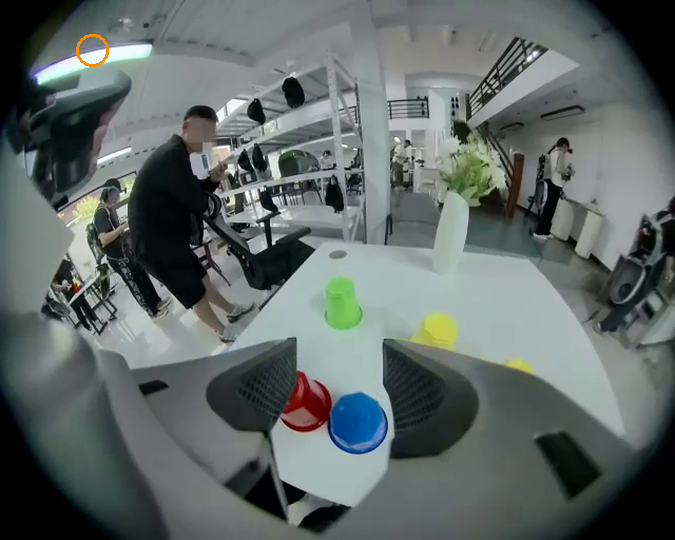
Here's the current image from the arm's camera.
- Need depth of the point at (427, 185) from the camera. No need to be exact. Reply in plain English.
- 2902 mm.
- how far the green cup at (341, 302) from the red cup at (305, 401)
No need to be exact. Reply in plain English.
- It comes to 153 mm.
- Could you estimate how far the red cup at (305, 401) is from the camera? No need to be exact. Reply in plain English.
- It's 130 mm away.
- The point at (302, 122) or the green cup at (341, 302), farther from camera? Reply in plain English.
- The point at (302, 122).
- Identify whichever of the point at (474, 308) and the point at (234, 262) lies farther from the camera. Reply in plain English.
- I think the point at (234, 262).
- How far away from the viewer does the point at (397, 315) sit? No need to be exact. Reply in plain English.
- It's 295 mm away.
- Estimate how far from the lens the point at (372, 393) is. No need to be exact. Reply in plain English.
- Close to 183 mm.
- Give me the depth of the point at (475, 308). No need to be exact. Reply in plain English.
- 274 mm from the camera.
